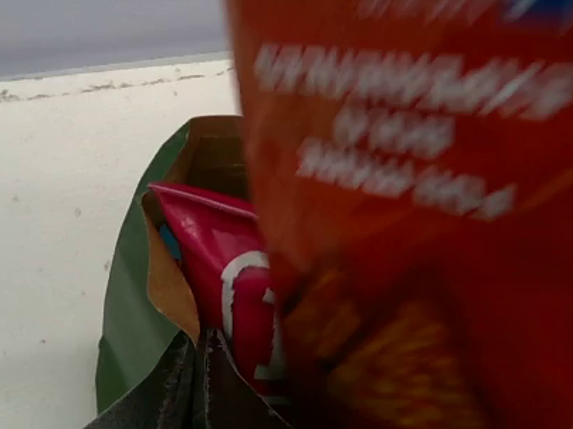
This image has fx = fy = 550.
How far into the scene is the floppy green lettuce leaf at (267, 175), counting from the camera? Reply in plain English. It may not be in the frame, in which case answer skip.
skip
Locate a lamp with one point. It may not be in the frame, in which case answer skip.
skip
